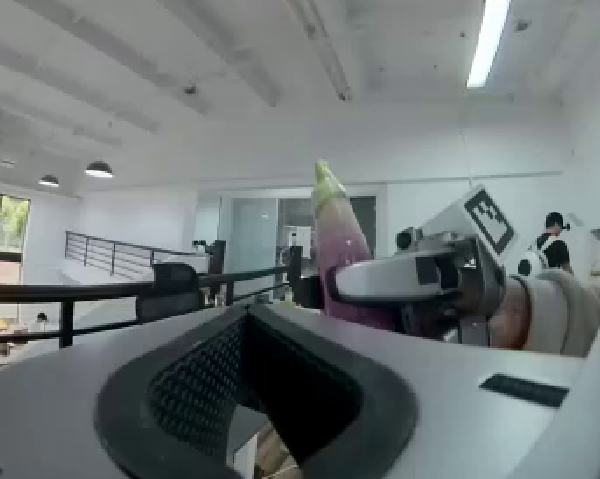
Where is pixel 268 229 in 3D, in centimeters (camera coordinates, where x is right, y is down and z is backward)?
(-69.8, -20.5, -592.0)

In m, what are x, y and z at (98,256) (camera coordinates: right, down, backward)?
(-4.961, 0.669, -5.530)

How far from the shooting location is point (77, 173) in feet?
18.684

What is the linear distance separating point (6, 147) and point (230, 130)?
5.934m

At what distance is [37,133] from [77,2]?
14.998ft

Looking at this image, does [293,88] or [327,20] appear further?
[293,88]

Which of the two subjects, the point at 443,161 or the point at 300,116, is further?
the point at 300,116

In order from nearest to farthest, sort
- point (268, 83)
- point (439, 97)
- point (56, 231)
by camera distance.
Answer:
point (439, 97), point (268, 83), point (56, 231)

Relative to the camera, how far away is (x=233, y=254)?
614.0 cm

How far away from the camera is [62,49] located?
2.134 metres

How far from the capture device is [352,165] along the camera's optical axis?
11.726ft

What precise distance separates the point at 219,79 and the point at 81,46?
217.2 cm

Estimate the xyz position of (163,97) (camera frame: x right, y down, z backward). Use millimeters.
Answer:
(-2360, -2449, -3708)

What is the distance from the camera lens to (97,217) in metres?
5.671

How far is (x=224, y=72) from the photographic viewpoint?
3067mm

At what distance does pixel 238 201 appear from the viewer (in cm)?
613.1

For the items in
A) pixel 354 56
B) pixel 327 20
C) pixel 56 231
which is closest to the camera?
pixel 327 20

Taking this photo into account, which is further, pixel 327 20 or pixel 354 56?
pixel 354 56

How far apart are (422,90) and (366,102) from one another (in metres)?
0.811

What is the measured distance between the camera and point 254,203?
5.999 m

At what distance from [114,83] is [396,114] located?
456.0cm

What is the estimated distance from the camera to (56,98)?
3071 millimetres

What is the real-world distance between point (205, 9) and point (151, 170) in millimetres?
3901
